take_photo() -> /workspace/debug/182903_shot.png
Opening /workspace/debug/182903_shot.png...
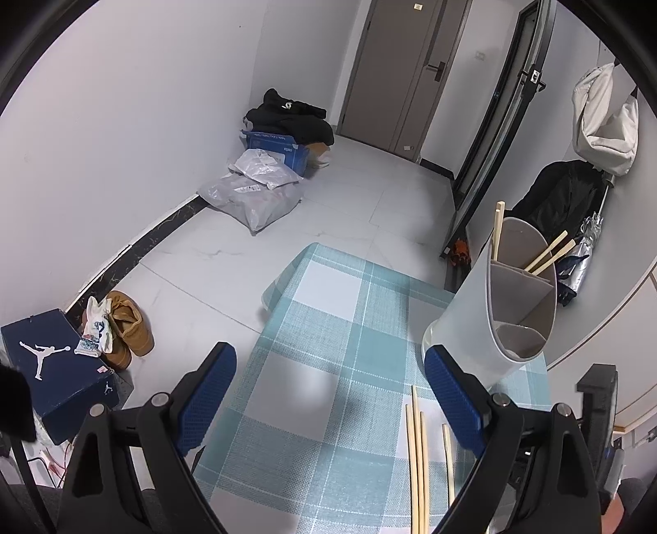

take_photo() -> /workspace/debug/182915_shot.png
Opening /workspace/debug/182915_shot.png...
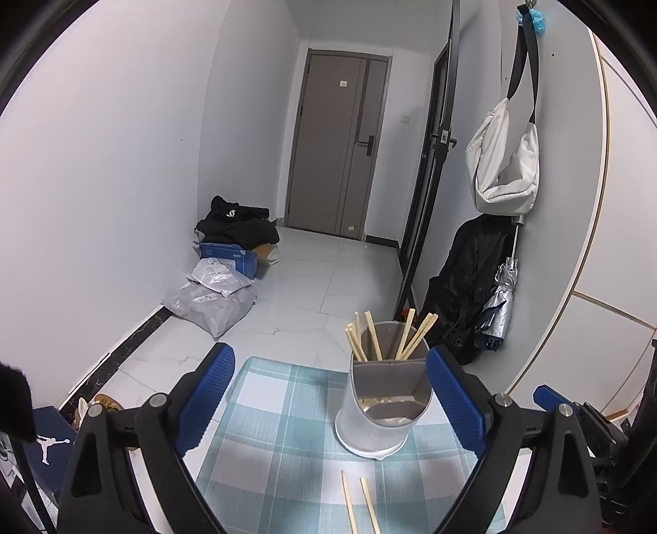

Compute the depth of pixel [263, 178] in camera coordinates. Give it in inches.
Roughly 80 inches.
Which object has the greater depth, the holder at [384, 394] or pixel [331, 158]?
Pixel [331, 158].
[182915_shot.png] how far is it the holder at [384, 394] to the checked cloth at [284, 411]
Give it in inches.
Roughly 6 inches.
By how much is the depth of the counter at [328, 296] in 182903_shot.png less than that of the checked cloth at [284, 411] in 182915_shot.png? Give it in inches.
2 inches.
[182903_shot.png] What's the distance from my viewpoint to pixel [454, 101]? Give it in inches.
Roughly 64 inches.
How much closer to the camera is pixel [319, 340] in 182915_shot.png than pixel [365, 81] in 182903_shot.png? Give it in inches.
25 inches.
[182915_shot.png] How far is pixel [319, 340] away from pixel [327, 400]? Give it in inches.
Roughly 31 inches.
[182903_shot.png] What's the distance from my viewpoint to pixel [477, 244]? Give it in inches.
Roughly 44 inches.
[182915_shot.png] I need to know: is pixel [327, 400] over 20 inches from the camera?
Nope.
